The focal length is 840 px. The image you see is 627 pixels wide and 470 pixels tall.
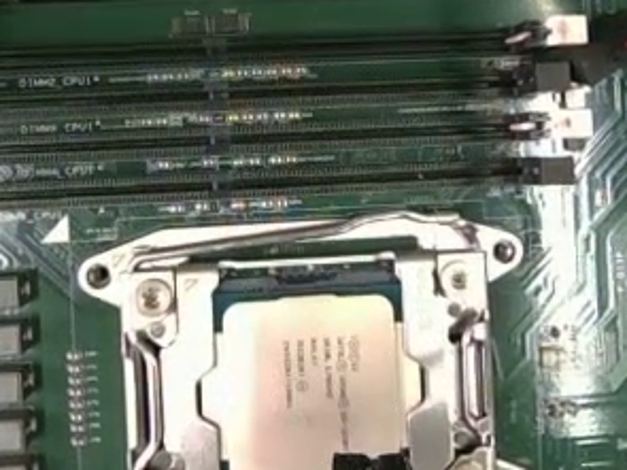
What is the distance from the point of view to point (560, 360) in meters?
0.204

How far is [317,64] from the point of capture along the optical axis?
193 millimetres

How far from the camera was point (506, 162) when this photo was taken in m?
0.196

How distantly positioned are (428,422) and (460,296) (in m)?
0.029

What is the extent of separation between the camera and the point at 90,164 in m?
0.193

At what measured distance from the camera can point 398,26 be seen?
7.62 inches

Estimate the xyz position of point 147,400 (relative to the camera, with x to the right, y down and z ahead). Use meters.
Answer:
(-0.037, 0.037, 0.196)

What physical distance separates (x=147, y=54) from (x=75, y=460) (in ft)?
0.309

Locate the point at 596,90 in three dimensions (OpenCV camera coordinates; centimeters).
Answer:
(6.8, -3.5, 19.9)

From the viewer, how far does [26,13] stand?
0.190 metres

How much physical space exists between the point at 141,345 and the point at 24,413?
0.030m

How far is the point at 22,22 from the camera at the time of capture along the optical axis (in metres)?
0.190

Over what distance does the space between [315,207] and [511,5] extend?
67 mm

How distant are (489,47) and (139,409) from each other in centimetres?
11.6

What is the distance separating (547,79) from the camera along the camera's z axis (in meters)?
0.179

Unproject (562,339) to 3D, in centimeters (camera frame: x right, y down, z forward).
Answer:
(6.0, 2.5, 20.4)

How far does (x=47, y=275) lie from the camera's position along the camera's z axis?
195mm

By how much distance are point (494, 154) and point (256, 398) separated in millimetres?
78
